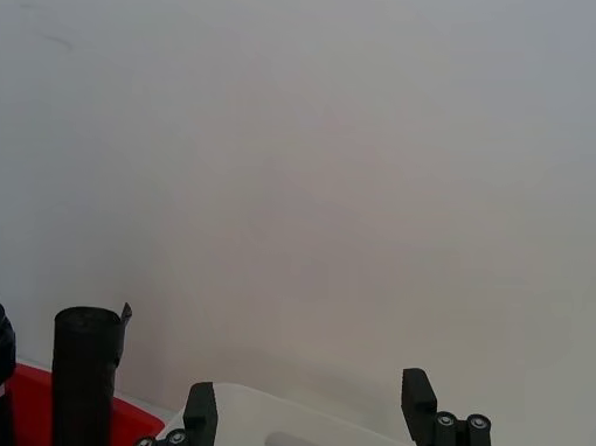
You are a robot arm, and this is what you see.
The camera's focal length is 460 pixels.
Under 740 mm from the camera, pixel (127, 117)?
yep

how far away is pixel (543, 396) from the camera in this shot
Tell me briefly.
Pixel (543, 396) sits 392 mm from the camera.

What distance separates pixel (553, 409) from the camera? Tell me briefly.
The z-distance from the camera to pixel (553, 409) is 393 mm.

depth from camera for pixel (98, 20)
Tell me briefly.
In this image, the depth of pixel (98, 20) is roughly 406 mm.

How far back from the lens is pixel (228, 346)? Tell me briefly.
From where the picture was taken, pixel (228, 346) is about 456 mm away.

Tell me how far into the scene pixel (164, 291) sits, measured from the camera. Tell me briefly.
From where the picture was taken, pixel (164, 291) is about 457 mm away.

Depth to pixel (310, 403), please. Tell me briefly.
From where the picture was taken, pixel (310, 403) is about 450 mm away.

